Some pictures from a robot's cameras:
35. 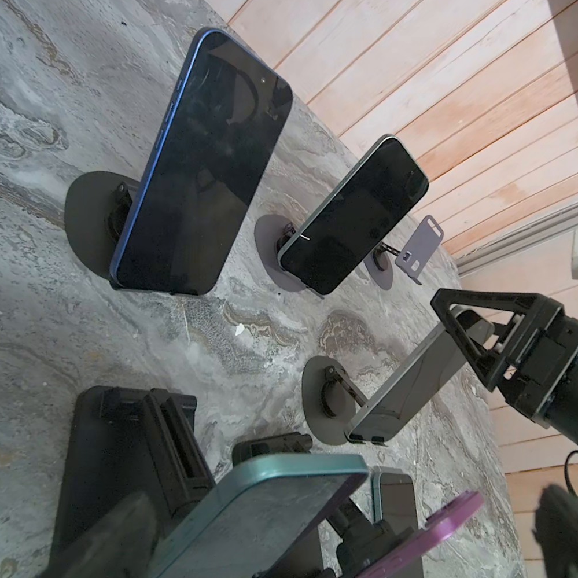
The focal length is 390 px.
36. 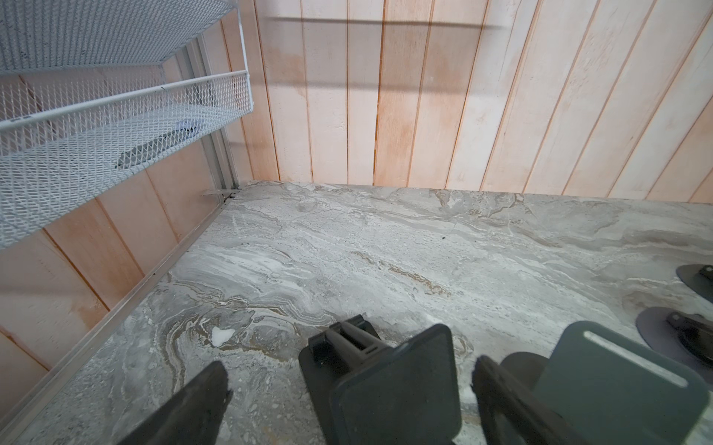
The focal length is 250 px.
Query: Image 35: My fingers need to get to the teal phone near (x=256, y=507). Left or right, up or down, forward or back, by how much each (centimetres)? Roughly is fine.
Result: Your fingertips get to the teal phone near (x=256, y=507) if you move the hand 3 centimetres to the left, 3 centimetres down and 2 centimetres forward.
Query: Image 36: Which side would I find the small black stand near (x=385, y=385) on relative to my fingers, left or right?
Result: To center on the small black stand near (x=385, y=385), the arm must translate right.
